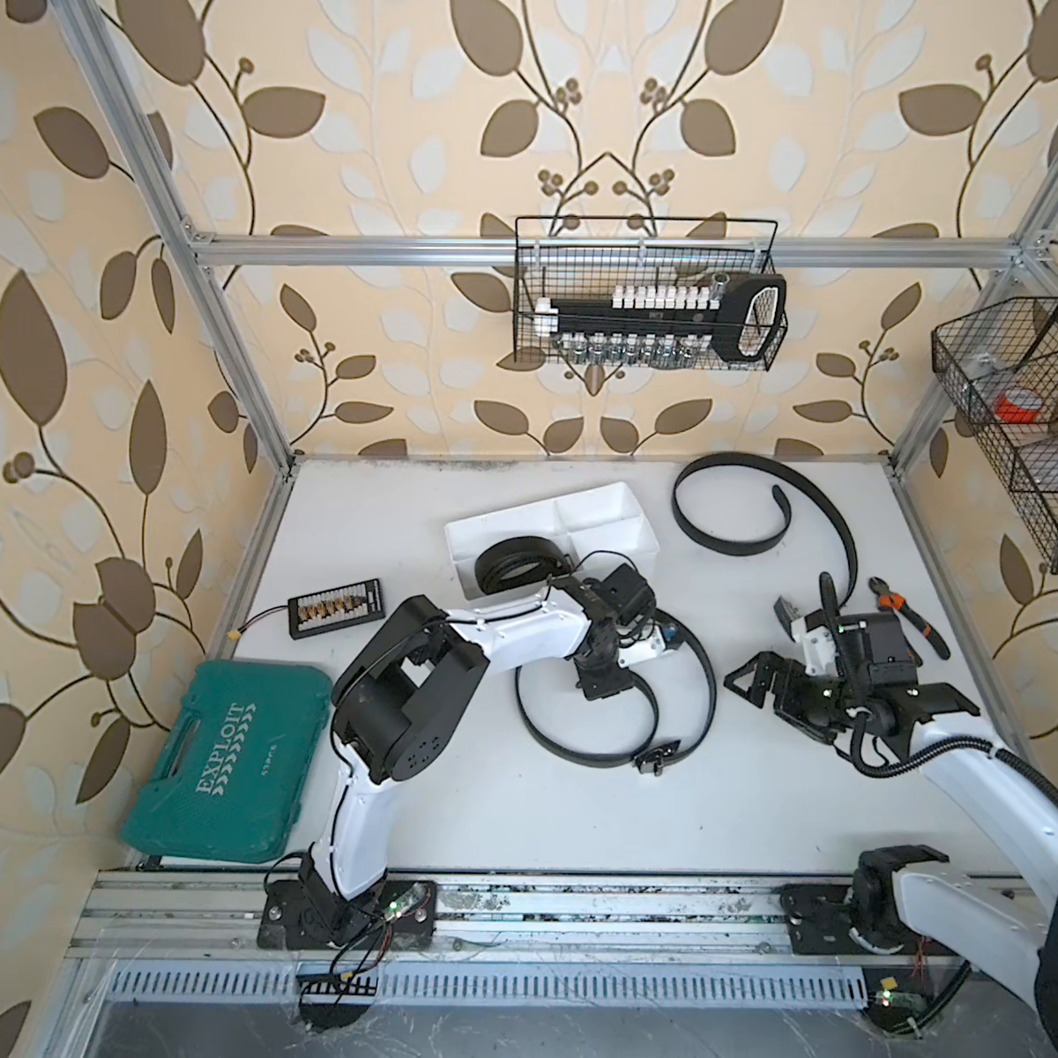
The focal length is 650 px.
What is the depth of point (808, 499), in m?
1.16
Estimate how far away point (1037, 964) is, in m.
0.47
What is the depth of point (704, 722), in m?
0.90
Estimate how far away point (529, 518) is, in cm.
107.5
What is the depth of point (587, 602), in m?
0.71
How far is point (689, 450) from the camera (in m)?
1.24
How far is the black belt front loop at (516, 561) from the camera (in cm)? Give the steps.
True size: about 13.8 cm
Edges: (473, 576), (558, 546)
Size in pixels = sqrt((558 - 473)^2 + (576 - 546)^2) = 90 px
Depth = focal length * true size / size in pixels = 650 * 13.8 / 90 = 99.7 cm
